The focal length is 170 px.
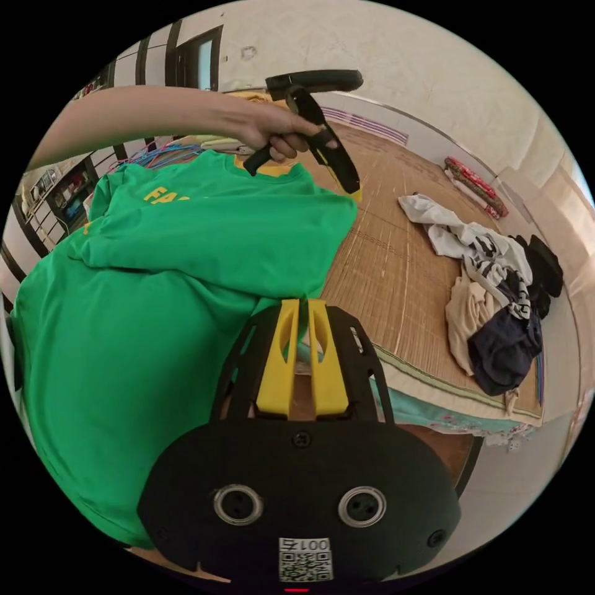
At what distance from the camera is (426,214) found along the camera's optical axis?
11.13 inches

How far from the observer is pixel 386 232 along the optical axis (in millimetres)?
279

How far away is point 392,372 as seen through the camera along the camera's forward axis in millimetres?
169

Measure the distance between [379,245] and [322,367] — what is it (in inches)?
9.84

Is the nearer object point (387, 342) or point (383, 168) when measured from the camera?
point (387, 342)

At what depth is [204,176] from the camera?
11.02 inches

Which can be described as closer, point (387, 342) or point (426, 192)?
point (387, 342)

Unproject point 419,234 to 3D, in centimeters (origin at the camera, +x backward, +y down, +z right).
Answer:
(-30.3, -14.4, 25.7)

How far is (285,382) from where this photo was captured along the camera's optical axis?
2.65 inches

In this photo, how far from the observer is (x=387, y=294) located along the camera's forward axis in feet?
0.695

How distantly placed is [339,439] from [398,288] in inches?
8.89

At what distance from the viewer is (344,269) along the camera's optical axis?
0.219 meters

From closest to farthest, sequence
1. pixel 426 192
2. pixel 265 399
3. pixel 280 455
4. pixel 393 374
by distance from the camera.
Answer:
pixel 280 455 → pixel 265 399 → pixel 393 374 → pixel 426 192

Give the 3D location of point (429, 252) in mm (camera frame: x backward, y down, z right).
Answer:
(-282, -99, 260)

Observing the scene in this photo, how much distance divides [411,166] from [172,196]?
1.103m

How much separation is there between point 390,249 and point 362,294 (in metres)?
0.118

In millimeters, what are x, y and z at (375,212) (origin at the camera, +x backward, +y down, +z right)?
(-307, -183, 155)

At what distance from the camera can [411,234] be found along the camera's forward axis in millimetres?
295

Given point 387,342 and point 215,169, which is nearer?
point 387,342

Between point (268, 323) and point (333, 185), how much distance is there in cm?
37.6

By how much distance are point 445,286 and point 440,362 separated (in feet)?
0.472

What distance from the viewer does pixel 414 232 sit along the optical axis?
0.989 ft

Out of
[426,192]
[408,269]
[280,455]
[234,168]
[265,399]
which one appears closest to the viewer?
[280,455]
